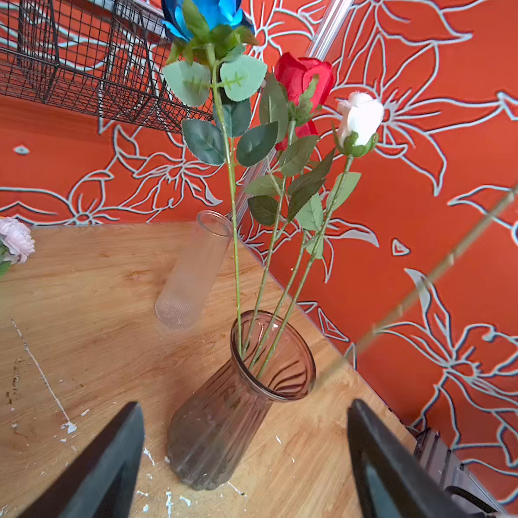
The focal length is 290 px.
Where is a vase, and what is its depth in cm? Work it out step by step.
Location: (215, 423)
Endpoints: (187, 485), (292, 326)
Span in the image = √((292 − 187)² + (485 − 326)²) = 191 px
True span ≈ 22.0 cm
Distance = focal length × true span / span in the image = 290 × 22.0 / 191 = 33.4 cm
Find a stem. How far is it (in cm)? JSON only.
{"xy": [209, 47], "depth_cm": 21.9}
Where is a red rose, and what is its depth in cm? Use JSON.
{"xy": [295, 71], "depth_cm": 27.8}
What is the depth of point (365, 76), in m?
0.675
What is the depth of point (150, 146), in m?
0.633
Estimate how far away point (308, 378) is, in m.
0.288
